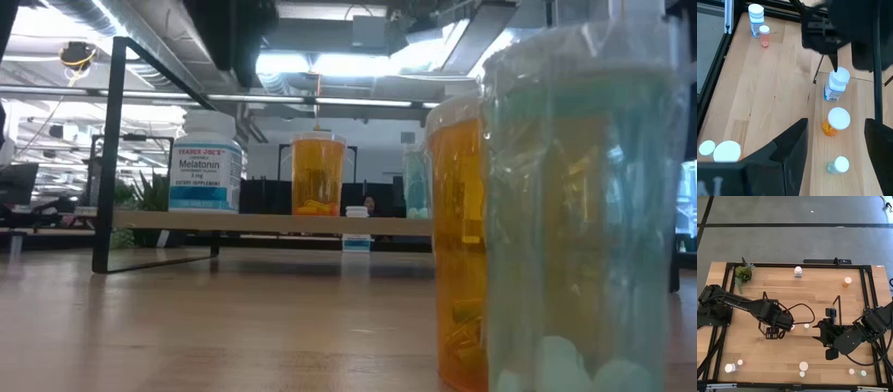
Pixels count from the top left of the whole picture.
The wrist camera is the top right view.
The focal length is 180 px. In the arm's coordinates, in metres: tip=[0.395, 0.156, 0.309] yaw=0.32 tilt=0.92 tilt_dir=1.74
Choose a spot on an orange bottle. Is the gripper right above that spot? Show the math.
Orange bottle: pixel (835, 121)
Where the gripper would land: (794, 181)
Error right in the picture ≈ 0.061 m
Error up in the picture ≈ 0.097 m
Picture right, in the arm's axes = (cos(yaw), sin(yaw)) = (cos(0.32), sin(0.32)) = (0.949, 0.315)
Picture up, in the arm's axes = (-sin(yaw), cos(yaw)) = (-0.315, 0.949)
Move = error right × picture right + error up × picture up = 0.061 × (0.949, 0.315) + 0.097 × (-0.315, 0.949) = (0.027, 0.111) m
Goal = tip + move = (0.395, 0.156) + (0.027, 0.111) = (0.422, 0.267) m
Length of the move = √(0.027² + 0.111²) = 0.114 m
Lined up (within 0.02 m)? 0.114 ≥ 0.02, so no
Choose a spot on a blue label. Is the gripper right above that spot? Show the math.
Blue label: pixel (835, 86)
Where the gripper would land: (794, 181)
Error right in the picture ≈ 0.065 m
Error up in the picture ≈ 0.177 m
Picture right, in the arm's axes = (cos(yaw), sin(yaw)) = (cos(0.32), sin(0.32)) = (0.949, 0.315)
Picture up, in the arm's axes = (-sin(yaw), cos(yaw)) = (-0.315, 0.949)
Move = error right × picture right + error up × picture up = 0.065 × (0.949, 0.315) + 0.177 × (-0.315, 0.949) = (0.006, 0.188) m
Goal = tip + move = (0.395, 0.156) + (0.006, 0.188) = (0.401, 0.344) m
Length of the move = √(0.006² + 0.188²) = 0.188 m
Lined up (within 0.02 m)? 0.188 ≥ 0.02, so no
